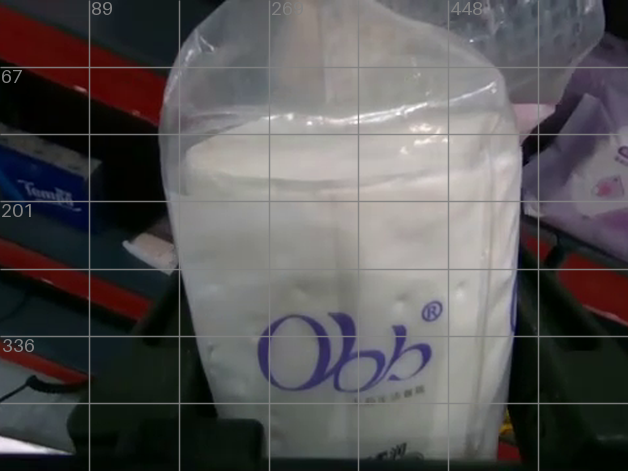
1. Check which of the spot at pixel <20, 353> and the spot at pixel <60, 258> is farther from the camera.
The spot at pixel <20, 353>.
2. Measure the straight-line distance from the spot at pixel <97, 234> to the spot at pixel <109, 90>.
42.4 centimetres.
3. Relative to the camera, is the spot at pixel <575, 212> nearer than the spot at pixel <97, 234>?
Yes.
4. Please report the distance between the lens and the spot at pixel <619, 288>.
33.5 centimetres.
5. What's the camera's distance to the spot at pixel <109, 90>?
33.0 centimetres.
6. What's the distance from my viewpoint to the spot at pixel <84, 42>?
31.8 centimetres.
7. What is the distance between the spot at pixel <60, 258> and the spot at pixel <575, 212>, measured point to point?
68.5 centimetres.
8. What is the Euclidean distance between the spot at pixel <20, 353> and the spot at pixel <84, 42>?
88.0 centimetres.
